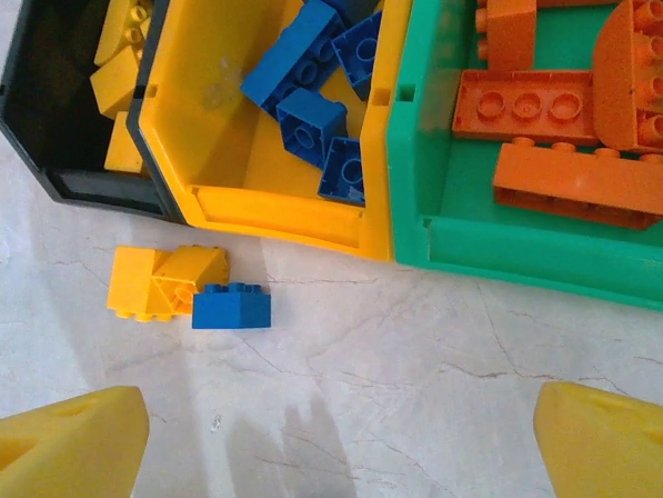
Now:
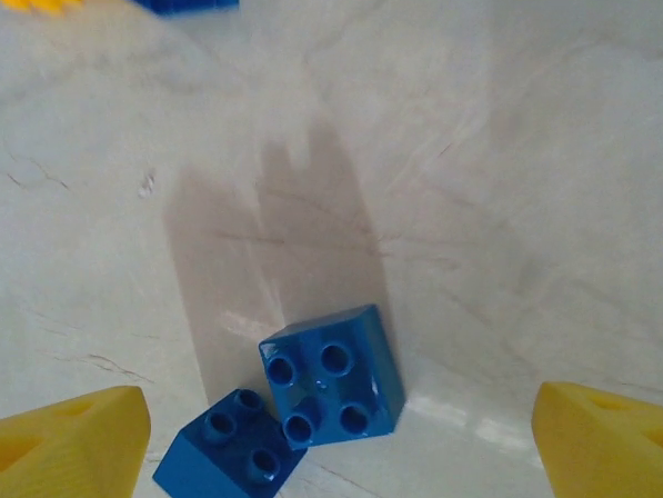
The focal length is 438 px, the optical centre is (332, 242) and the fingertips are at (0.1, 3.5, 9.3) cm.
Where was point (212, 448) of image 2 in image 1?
out of view
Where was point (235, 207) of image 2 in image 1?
[269, 442]
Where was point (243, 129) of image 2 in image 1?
[273, 396]
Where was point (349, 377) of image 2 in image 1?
out of view
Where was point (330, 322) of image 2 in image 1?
out of view
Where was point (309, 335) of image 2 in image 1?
out of view
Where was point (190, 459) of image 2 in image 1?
out of view
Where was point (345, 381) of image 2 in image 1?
out of view
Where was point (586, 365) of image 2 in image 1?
out of view
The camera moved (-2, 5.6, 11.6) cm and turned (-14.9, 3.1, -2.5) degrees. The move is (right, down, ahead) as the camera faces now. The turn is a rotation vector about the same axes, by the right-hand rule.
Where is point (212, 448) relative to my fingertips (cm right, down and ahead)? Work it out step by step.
In image 1: out of view, so can't triangulate
Depth ~ 12.1 cm
Right of the camera = (x - centre x) * depth / focal length = (212 - 332) * 12.1 / 438 = -3.3 cm
Down from the camera = (y - centre y) * depth / focal length = (448 - 242) * 12.1 / 438 = 5.7 cm
From the fingertips = (right, down, depth) - fingertips = (-3.3, 5.7, 12.1) - (0.1, 3.5, 9.3) = (-3.4, 2.2, 2.8) cm
If I closed now, would that point be between the fingertips? no
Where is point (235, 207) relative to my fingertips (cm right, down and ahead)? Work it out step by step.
In image 1: (269, 442)
Lens distortion: small
With the camera's turn undone = (269, 442) rotated by (14.9, -3.1, 2.5) degrees = (245, 314)
Shift in y = 314 - 207 = 107 px
Pixels from centre = 314 - 242 = 72 px
Depth = (focal length * move down - pixels from centre * move ahead) / shift = (438 * 5.6 - 72 * 11.6) / 107 = (2452.8 - 835.2) / 107 = 1617.6 / 107 = 15.1 cm
Right of the camera = (x - centre x) * depth / focal length = (235 - 332) * 15.1 / 438 = -3.3 cm
Down from the camera = (y - centre y) * depth / focal length = (207 - 242) * 15.1 / 438 = -1.2 cm
From the fingertips = (right, down, depth) - fingertips = (-3.3, -1.2, 15.1) - (0.1, 3.5, 9.3) = (-3.4, -4.7, 5.8) cm
If I closed now, would that point be between the fingertips? no
